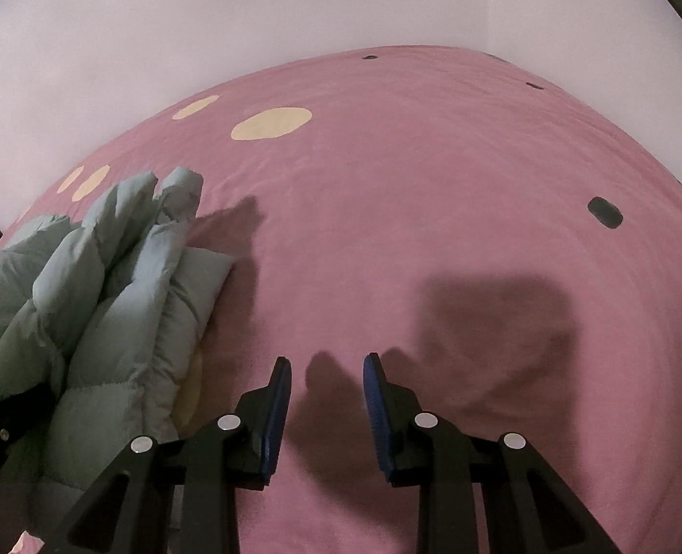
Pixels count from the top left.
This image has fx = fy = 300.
Q: Is the spot at (341, 204) more distant from the camera than 11 cm?
A: Yes.
Q: Camera-to-spot at (285, 57) range? No need to be exact.
A: 56 cm.
Q: Which lies at the greater depth: the spot at (374, 523) or the spot at (154, 358)?
A: The spot at (154, 358).
Q: How far does the camera sit from the spot at (353, 438)? No need to be exact.
A: 12 cm.
